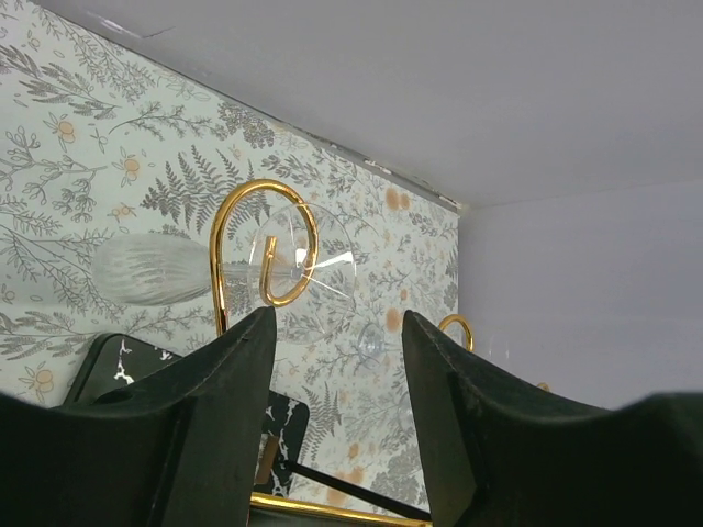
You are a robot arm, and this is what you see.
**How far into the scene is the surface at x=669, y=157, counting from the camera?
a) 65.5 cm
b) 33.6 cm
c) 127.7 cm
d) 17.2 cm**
a

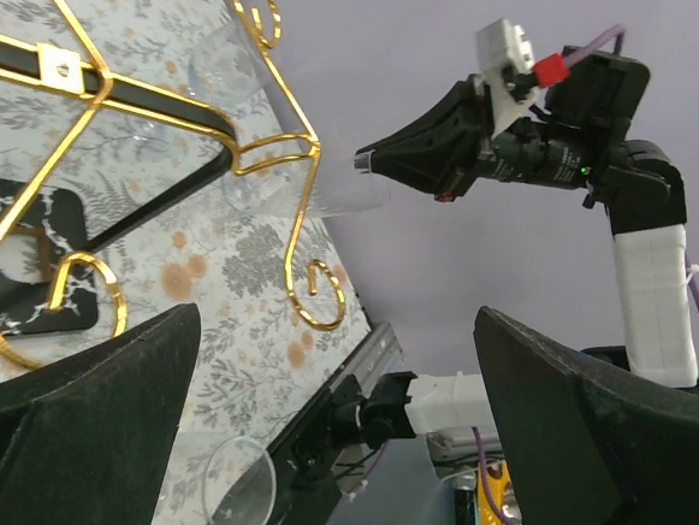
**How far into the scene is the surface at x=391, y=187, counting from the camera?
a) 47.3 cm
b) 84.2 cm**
b

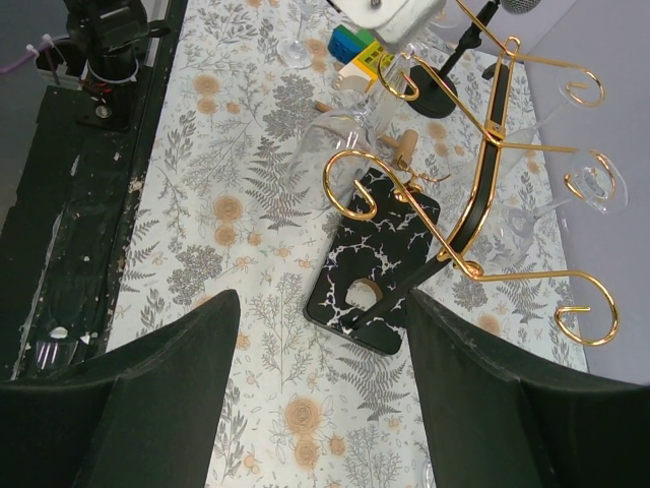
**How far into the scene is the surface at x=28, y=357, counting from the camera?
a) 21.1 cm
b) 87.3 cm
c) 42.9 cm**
c

